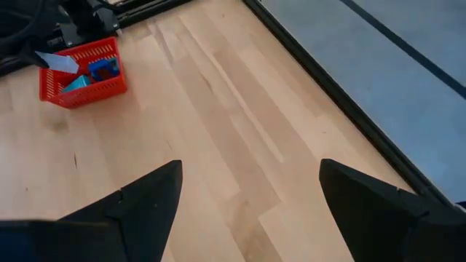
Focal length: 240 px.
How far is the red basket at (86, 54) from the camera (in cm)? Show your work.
Real span ≈ 11.8 cm
Edge pixels: (72, 48), (87, 103)
Span in pixels = sqrt((87 - 72)^2 + (103 - 48)^2) = 57 px
Depth = focal length * real span / span in pixels = 240 * 11.8 / 57 = 49.7 cm
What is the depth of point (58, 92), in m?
0.47
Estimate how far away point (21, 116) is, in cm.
48.0
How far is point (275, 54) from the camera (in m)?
0.52
